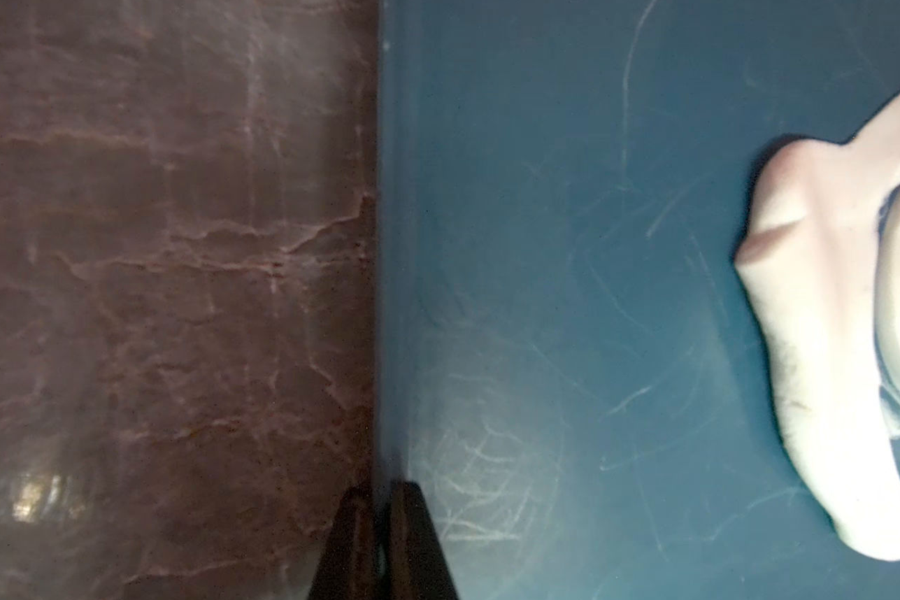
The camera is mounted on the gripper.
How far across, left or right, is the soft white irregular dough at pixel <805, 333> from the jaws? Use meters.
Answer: Right 0.097 meters.
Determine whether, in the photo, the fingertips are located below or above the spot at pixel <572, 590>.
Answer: Above.
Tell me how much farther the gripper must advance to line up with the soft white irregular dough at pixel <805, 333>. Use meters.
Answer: About 0.024 meters.
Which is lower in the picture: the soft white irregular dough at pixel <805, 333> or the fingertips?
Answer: The fingertips.
